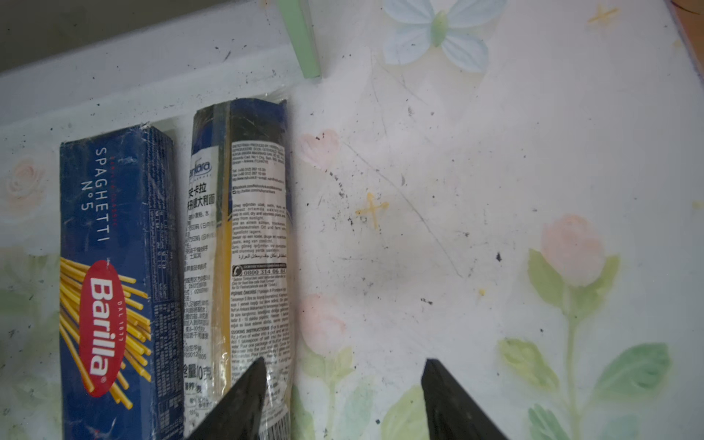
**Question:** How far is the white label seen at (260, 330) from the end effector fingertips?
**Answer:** about 3.2 inches

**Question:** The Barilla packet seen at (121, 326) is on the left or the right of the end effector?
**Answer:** left

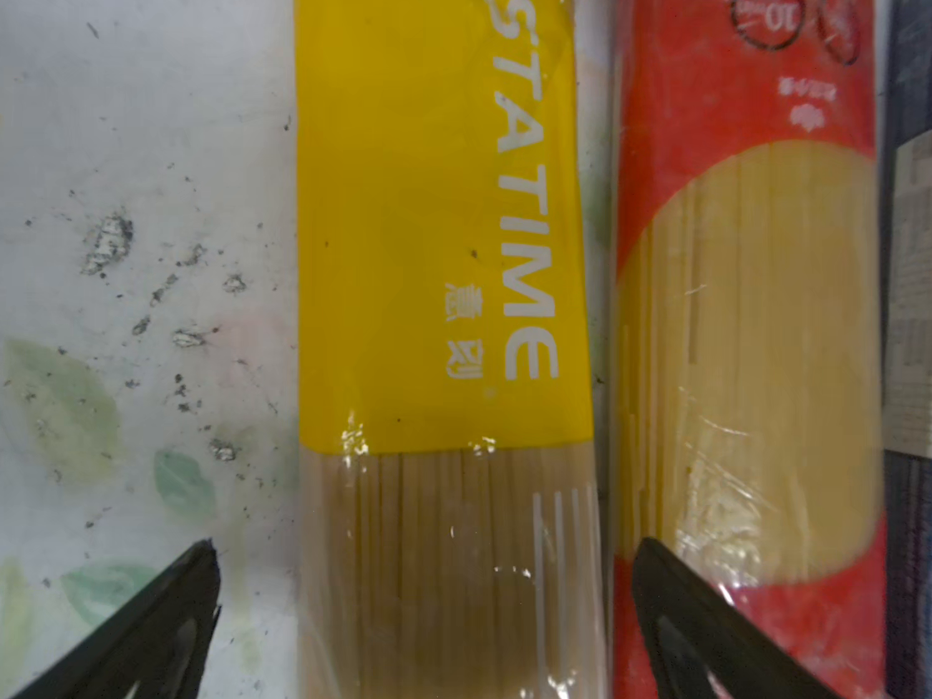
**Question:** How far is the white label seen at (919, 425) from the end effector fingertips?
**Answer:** about 6.2 inches

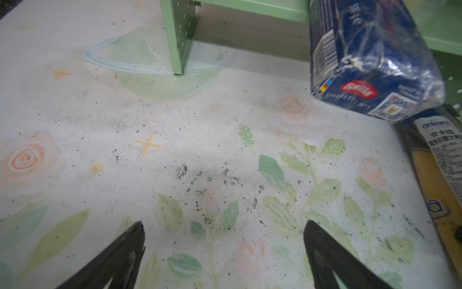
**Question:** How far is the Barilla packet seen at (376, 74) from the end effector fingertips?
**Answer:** about 5.1 inches

